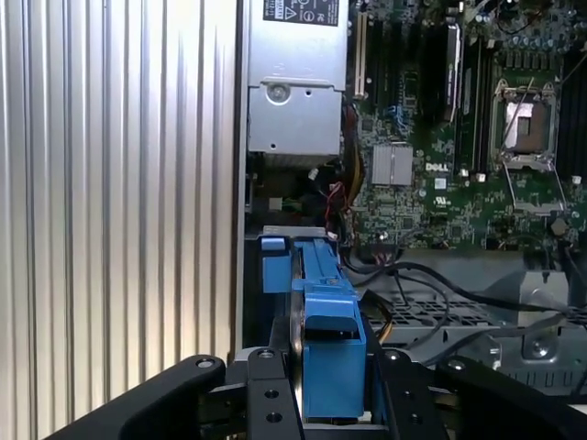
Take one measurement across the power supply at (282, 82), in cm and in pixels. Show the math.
Actual span ≈ 6.4 cm
Edge pixels: (249, 82), (344, 84)
Span in pixels = √((344 − 249)² + (84 − 82)²) = 95 px
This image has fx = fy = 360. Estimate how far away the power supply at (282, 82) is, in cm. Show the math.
Distance = focal length × actual span ÷ span in pixels = 360 × 6.4 ÷ 95 = 24.3 cm
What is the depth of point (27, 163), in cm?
39.0
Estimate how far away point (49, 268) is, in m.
0.399
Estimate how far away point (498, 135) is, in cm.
41.0
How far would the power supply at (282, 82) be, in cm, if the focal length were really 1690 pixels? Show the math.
Distance = focal length × actual span ÷ span in pixels = 1690 × 6.4 ÷ 95 = 113.9 cm
